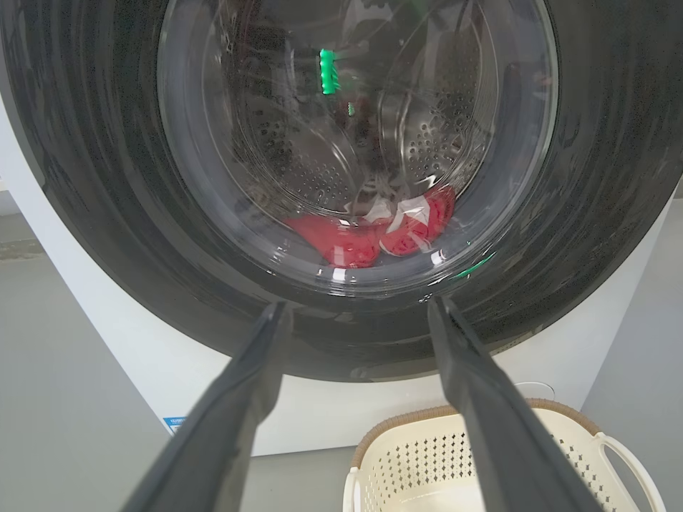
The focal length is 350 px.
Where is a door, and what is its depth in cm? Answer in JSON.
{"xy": [628, 176], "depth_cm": 25.1}
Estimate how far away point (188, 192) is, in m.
0.281
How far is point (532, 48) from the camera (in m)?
0.239
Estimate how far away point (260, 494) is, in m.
0.468
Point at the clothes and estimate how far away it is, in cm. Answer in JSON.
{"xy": [356, 241], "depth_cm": 36.4}
